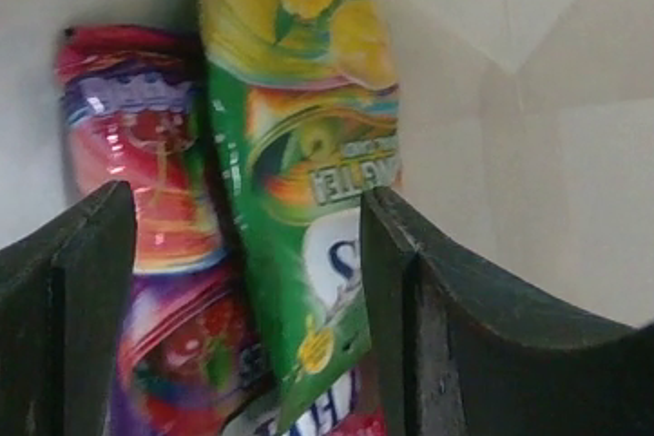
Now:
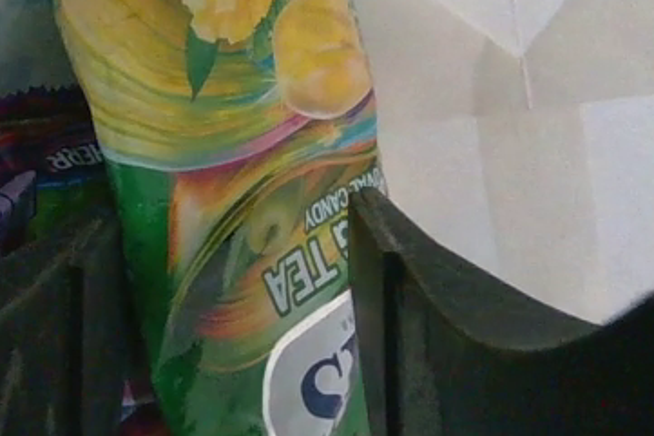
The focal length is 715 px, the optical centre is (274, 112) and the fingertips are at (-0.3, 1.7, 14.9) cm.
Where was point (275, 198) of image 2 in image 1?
[321, 123]
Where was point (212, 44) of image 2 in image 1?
[292, 15]
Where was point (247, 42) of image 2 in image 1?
[313, 20]
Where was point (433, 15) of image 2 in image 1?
[452, 40]
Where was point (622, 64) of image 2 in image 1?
[587, 80]
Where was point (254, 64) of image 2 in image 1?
[316, 35]
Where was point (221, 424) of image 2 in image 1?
[275, 247]
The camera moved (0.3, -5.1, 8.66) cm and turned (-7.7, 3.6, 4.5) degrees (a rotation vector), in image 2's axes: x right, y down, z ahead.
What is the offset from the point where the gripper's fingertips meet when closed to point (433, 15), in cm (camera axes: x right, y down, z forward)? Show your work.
Same point in image 1: (452, 40)
Lens distortion: small
Without the rotation = (452, 40) rotated by (7.7, -3.6, -4.5) degrees = (399, -70)
Disparity in y = -70 − 15 = -85 px
Pixels from centre = -70 − 112 = -182 px
Depth = (focal length × move down − pixels from centre × move ahead) ÷ disparity = (715 × (-5.1) − (-182) × 8.66) ÷ (-85) = (-3646.5 − (-1576.12)) ÷ (-85) = -2070.38 ÷ (-85) = 24.4 cm
Right of the camera = (x − centre x) × depth ÷ focal length = (433 − 274) × 24.4 ÷ 715 = 5.4 cm
Down from the camera = (y − centre y) × depth ÷ focal length = (15 − 112) × 24.4 ÷ 715 = -3.3 cm
Offset = (right, down, depth) − fingertips = (5.4, -3.3, 24.4) − (-0.3, 1.7, 14.9) = (5.7, -5.0, 9.5) cm
If I closed now, would that point be between the fingertips? no
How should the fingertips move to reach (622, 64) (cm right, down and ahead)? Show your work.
Same point in image 1: (587, 80)
Lens distortion: small
Without the rotation = (587, 80) rotated by (7.7, -3.6, -4.5) degrees = (533, -38)
Disparity in y = -38 − 64 = -102 px
Pixels from centre = -38 − 112 = -150 px
Depth = (focal length × move down − pixels from centre × move ahead) ÷ disparity = (715 × (-5.1) − (-150) × 8.66) ÷ (-102) = (-3646.5 − (-1299)) ÷ (-102) = -2347.5 ÷ (-102) = 23.0 cm
Right of the camera = (x − centre x) × depth ÷ focal length = (622 − 274) × 23.0 ÷ 715 = 11.2 cm
Down from the camera = (y − centre y) × depth ÷ focal length = (64 − 112) × 23.0 ÷ 715 = -1.5 cm
Offset = (right, down, depth) − fingertips = (11.2, -1.5, 23.0) − (-0.3, 1.7, 14.9) = (11.5, -3.2, 8.1) cm
If I closed now, would that point be between the fingertips? no
